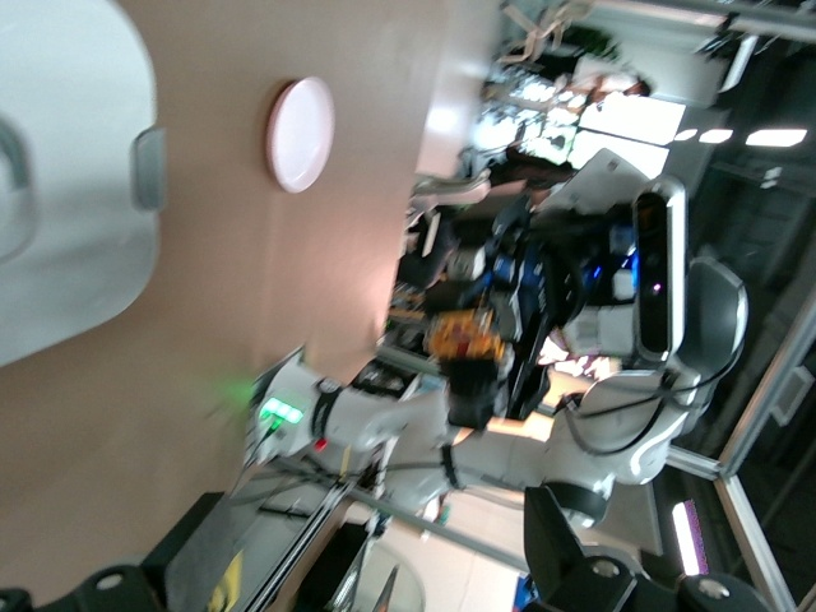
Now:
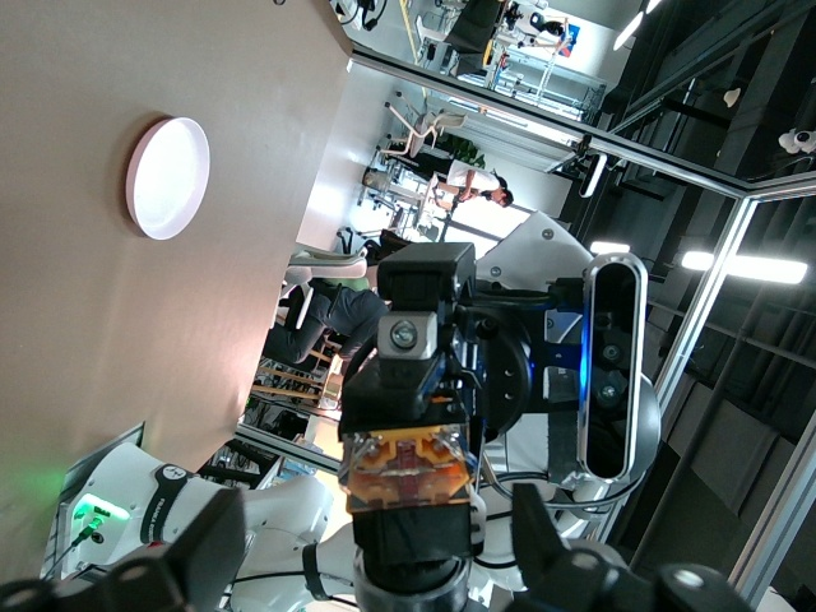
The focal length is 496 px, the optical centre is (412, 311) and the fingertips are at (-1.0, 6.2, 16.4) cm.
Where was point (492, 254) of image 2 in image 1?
[569, 184]
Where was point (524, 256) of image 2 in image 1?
[592, 186]
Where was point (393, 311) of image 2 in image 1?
[460, 247]
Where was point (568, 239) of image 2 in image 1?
[629, 168]
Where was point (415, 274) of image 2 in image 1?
[472, 223]
